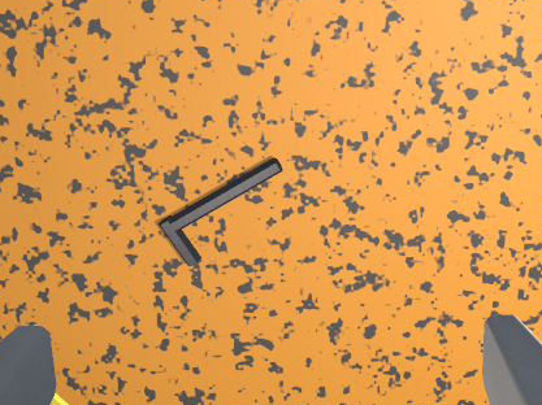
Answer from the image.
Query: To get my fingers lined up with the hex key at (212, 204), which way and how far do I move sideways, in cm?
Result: 4.5 to the left
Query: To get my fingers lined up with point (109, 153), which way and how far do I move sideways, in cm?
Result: 9.7 to the left
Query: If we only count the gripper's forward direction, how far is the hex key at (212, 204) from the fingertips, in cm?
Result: 25.5
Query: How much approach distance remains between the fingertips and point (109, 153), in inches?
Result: 10.3
